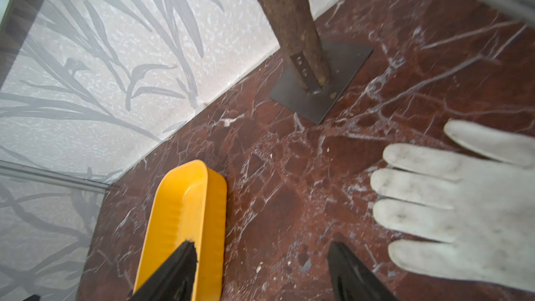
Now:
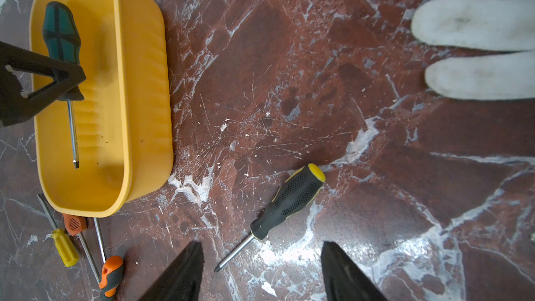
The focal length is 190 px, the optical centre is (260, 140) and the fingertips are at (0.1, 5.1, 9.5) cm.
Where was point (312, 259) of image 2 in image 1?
out of view
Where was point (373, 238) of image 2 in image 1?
out of view
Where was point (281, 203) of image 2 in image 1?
out of view
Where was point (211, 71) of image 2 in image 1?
[252, 224]
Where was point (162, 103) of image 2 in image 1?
[219, 246]
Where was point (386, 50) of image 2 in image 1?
[361, 226]
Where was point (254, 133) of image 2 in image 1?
[280, 277]
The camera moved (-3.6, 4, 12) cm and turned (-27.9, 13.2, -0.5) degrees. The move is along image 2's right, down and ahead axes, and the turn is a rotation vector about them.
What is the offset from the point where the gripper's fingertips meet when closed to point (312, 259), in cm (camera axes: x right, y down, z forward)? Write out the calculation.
Same point in image 1: out of view, so can't triangulate
Depth ≈ 17.5 cm
Right of the camera ≈ 4.7 cm
Down from the camera ≈ 10.2 cm
From the fingertips = (right, down, depth) − fingertips = (4.7, 10.2, 17.5) − (0.1, 5.1, 9.5) = (4.6, 5.1, 8.0) cm
Would closing now pinch that exact spot? no
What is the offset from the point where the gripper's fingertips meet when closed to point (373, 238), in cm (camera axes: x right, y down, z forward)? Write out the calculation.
Same point in image 1: out of view, so can't triangulate
Depth ≈ 15.6 cm
Right of the camera ≈ 9.3 cm
Down from the camera ≈ 7.5 cm
From the fingertips = (right, down, depth) − fingertips = (9.3, 7.5, 15.6) − (0.1, 5.1, 9.5) = (9.2, 2.4, 6.1) cm
Would closing now pinch that exact spot? no
